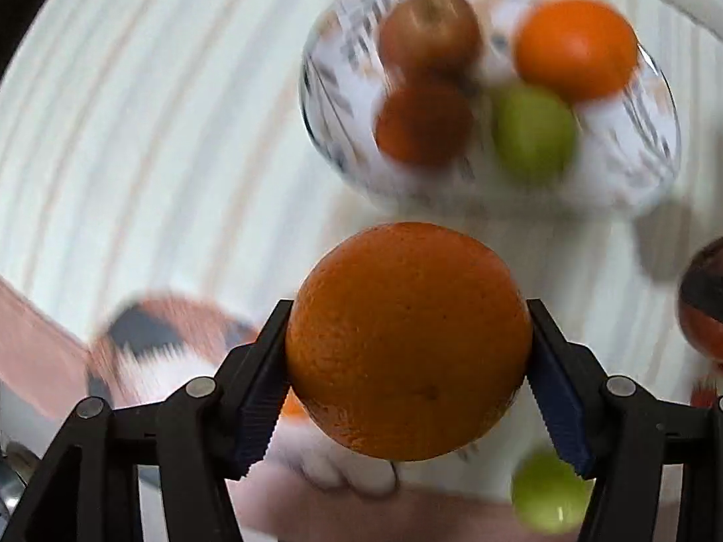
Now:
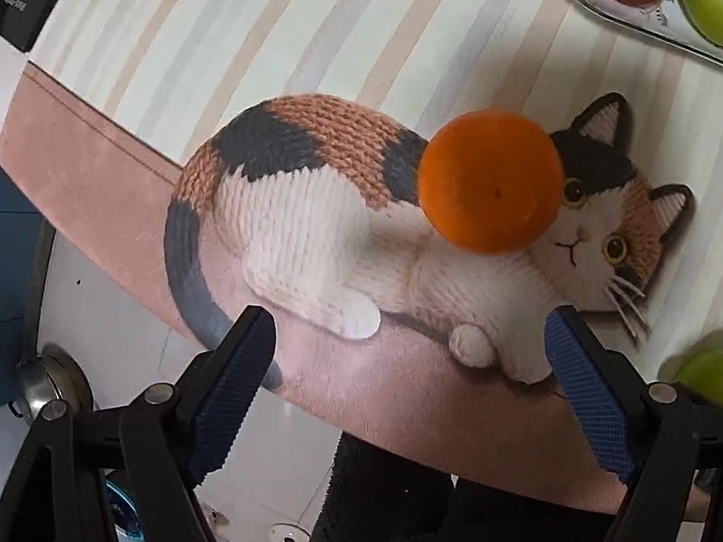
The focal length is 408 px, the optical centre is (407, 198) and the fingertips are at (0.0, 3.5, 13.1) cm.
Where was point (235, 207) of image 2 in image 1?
[135, 385]
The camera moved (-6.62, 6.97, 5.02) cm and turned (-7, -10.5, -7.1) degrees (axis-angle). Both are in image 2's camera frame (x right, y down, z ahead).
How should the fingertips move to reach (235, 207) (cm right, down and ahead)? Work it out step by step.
In image 1: (135, 385)
Lens distortion: too large to triangulate
Depth by eye ≈ 20.3 cm
Right of the camera ≈ -9.1 cm
Down from the camera ≈ 0.5 cm
From the fingertips = (right, down, depth) - fingertips = (-9.1, 0.5, 20.3) - (0.0, 3.5, 13.1) = (-9.1, -3.0, 7.2) cm
Between the fingers? no
